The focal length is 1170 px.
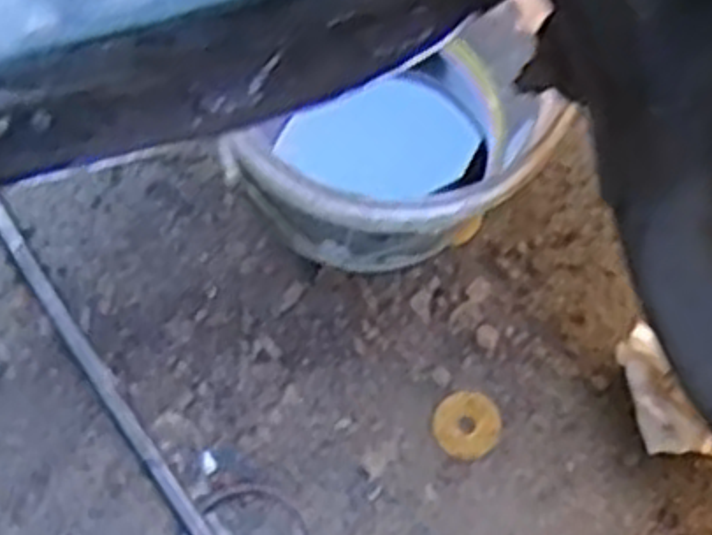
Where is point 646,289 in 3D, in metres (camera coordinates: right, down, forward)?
(0.176, 0.013, 0.709)

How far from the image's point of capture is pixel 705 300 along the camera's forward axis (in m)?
0.697

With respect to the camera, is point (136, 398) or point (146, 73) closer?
point (146, 73)

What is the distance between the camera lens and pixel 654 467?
101.8 centimetres

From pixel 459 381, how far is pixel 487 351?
3.7cm

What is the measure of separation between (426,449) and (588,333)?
0.179m

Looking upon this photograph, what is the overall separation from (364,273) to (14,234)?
309mm

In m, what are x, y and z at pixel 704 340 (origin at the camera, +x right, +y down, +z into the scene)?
(0.208, 0.044, 0.700)

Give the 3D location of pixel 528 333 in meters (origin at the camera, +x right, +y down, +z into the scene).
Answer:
(0.154, 0.059, 1.043)

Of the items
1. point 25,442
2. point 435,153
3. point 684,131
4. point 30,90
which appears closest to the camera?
point 30,90

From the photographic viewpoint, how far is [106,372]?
100.7 centimetres

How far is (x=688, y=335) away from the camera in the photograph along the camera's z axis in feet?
2.304

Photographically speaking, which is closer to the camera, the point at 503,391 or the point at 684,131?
the point at 684,131

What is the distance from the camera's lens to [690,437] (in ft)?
3.331

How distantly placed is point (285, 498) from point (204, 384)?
0.120m

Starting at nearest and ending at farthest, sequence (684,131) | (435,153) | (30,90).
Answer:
(30,90)
(684,131)
(435,153)

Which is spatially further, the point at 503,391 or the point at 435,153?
the point at 435,153

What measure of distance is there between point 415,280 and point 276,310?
5.01 inches

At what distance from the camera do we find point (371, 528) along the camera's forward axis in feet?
3.263

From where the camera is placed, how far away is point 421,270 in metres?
1.048

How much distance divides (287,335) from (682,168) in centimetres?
44.6

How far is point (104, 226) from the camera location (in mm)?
1036

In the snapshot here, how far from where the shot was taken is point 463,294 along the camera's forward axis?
3.428ft
